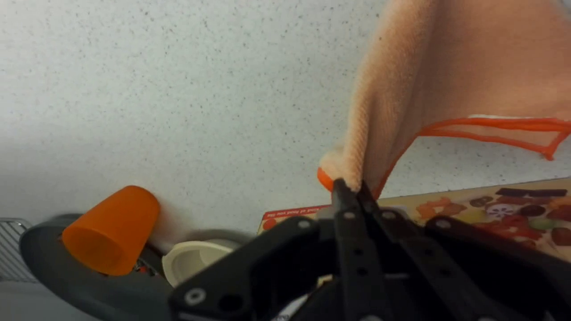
The point at 544,158 is how far from the camera? Answer in m. Round it. Approximately 0.26 metres
The point at 342,166 is how far from the camera? Answer in m. Round it. Approximately 0.16 metres
The point at 122,45 is how far from the camera? Answer in m. Round it. Approximately 0.29 metres
The point at 446,151 is how far from the camera? Answer in m. Round it. Approximately 0.28 metres
The point at 369,278 is how far from the camera? Answer in m. Round it. Approximately 0.09 metres
The point at 254,57 is how far from the camera? Answer in m. Round it. Approximately 0.27 metres
Would you say the point at 37,282 lies more than 0.3 metres from where the camera is? Write 1 for yes and 0 for no. 1
